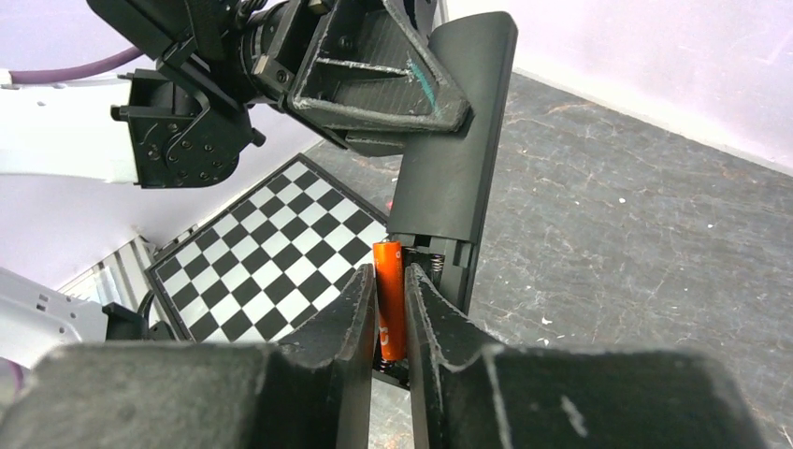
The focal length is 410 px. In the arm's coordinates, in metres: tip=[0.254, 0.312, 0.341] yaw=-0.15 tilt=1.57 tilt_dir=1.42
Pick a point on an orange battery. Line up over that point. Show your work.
Orange battery: pixel (388, 290)
Where the gripper would land: (390, 271)
Offset right in the image ≈ 0.000 m
Offset up in the image ≈ -0.009 m
Image right, in the arm's axes = (cos(yaw), sin(yaw)) = (cos(-0.15), sin(-0.15)) = (0.989, -0.149)
Image up, in the arm's axes = (-sin(yaw), cos(yaw)) = (0.149, 0.989)
Move = offset right * image right + offset up * image up = 0.000 * (0.989, -0.149) + (-0.009) * (0.149, 0.989) = (-0.001, -0.009) m
New position = tip + move = (0.254, 0.312) + (-0.001, -0.009) = (0.253, 0.303) m
Distance to move = sqrt((-0.001)^2 + (-0.009)^2) = 0.009 m
Lined up already (within 0.02 m)? 0.009 < 0.02, so yes
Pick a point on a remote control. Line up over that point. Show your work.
Remote control: pixel (458, 159)
Where the gripper would land: (390, 271)
Offset right in the image ≈ 0.030 m
Offset up in the image ≈ 0.035 m
Image right, in the arm's axes = (cos(yaw), sin(yaw)) = (cos(-0.15), sin(-0.15)) = (0.989, -0.149)
Image up, in the arm's axes = (-sin(yaw), cos(yaw)) = (0.149, 0.989)
Move = offset right * image right + offset up * image up = 0.030 * (0.989, -0.149) + 0.035 * (0.149, 0.989) = (0.035, 0.030) m
New position = tip + move = (0.254, 0.312) + (0.035, 0.030) = (0.289, 0.342) m
Distance to move = sqrt(0.035^2 + 0.030^2) = 0.046 m
Lined up already (within 0.02 m)? 0.046 >= 0.02, so no
